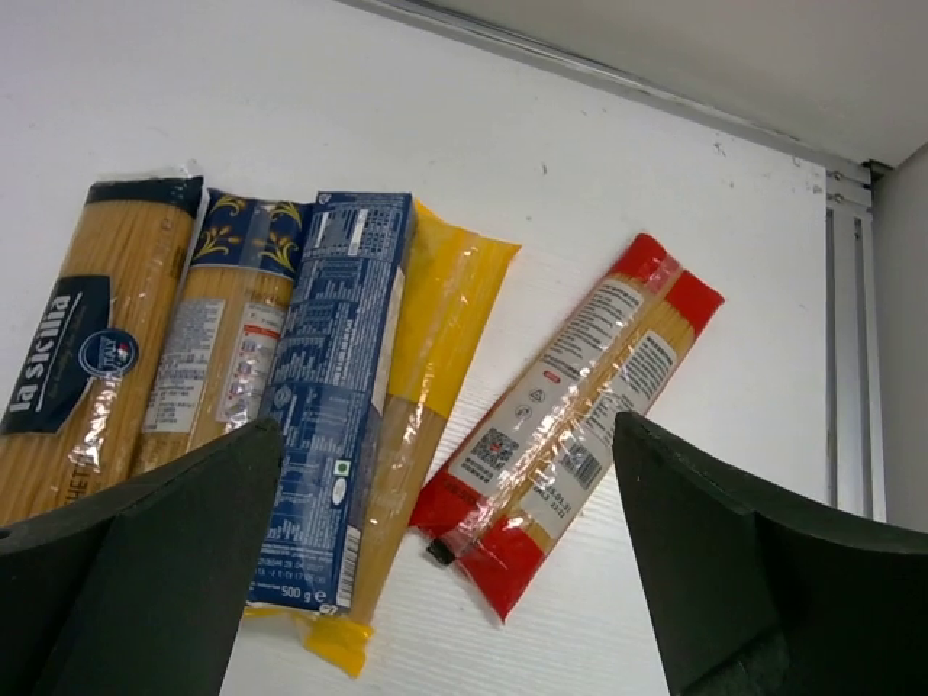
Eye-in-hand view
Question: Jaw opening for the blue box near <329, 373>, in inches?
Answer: Approximately 2.6in.

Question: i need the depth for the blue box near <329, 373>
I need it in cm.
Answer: It's about 32.9cm away.

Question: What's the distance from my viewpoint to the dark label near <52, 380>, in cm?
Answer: It's about 32.4cm away.

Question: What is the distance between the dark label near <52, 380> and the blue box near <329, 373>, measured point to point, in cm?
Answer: approx 15.8cm

